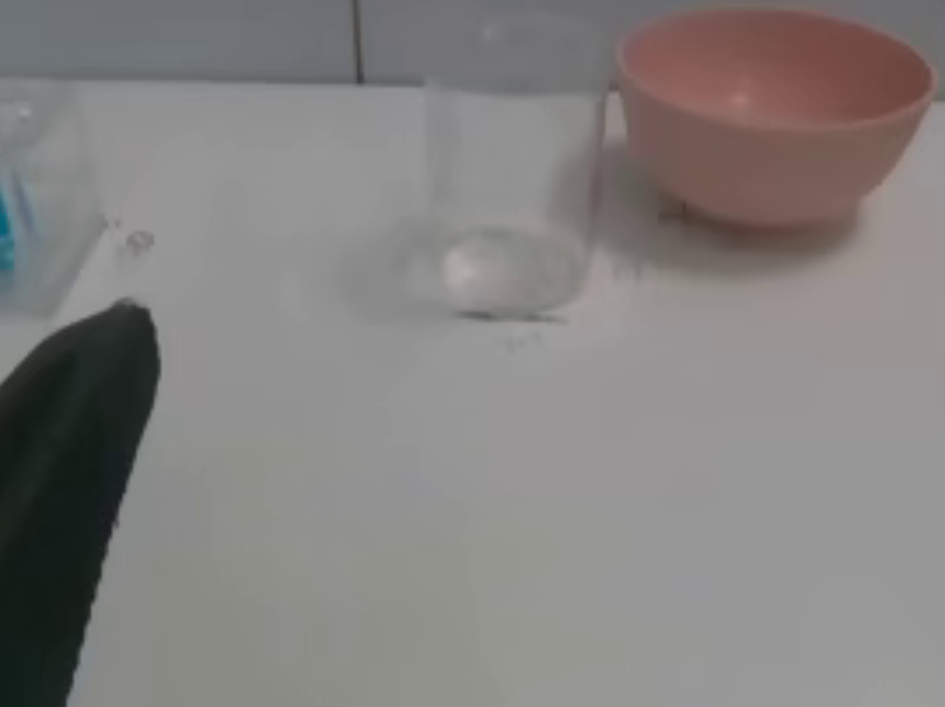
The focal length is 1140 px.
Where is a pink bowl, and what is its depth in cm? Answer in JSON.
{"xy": [750, 152], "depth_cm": 48.7}
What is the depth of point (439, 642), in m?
0.354
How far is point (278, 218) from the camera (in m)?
0.563
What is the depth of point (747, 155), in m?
0.488
